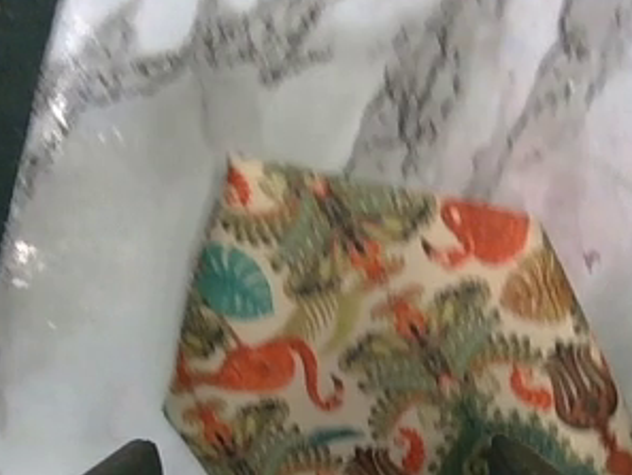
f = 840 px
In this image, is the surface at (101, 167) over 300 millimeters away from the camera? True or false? False.
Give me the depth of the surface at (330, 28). 149 millimeters.
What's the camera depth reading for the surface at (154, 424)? Estimated at 168 millimeters.
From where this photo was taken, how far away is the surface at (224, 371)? I'd estimate 157 millimeters.
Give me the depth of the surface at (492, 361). That's 151 millimeters.
